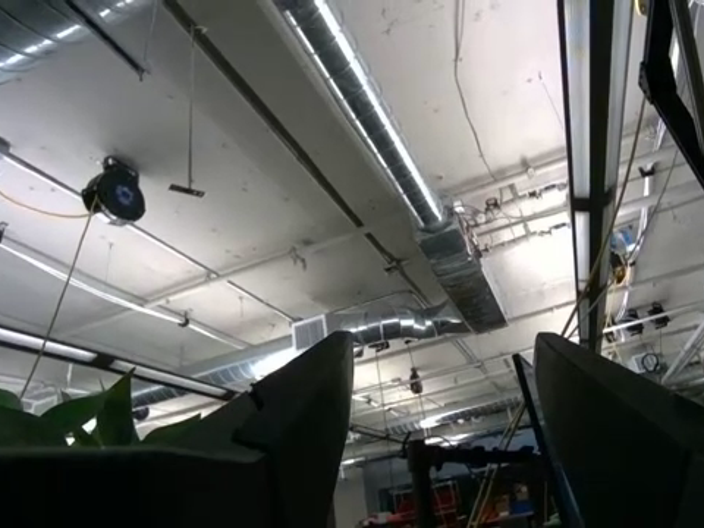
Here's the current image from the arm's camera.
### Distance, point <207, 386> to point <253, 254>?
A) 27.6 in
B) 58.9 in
B

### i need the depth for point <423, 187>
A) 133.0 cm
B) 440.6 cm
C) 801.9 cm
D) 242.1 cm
D

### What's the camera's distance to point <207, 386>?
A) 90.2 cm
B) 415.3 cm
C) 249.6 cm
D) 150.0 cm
B

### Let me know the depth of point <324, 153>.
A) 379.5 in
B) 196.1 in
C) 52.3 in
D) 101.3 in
D

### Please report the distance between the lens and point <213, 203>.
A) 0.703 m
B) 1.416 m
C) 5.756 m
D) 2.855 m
D

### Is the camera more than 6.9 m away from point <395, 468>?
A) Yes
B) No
B

